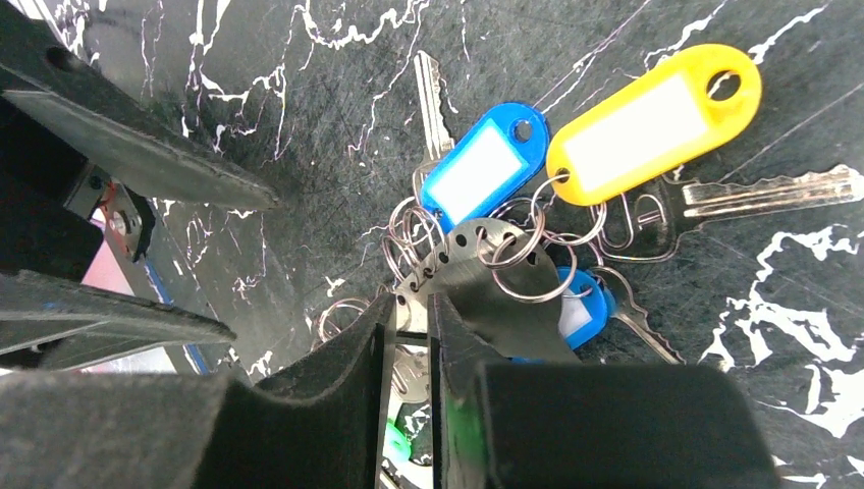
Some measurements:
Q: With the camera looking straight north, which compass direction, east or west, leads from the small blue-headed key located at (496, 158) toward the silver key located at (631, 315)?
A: East.
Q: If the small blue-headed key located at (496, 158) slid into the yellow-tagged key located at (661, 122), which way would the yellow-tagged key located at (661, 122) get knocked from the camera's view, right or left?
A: Right.
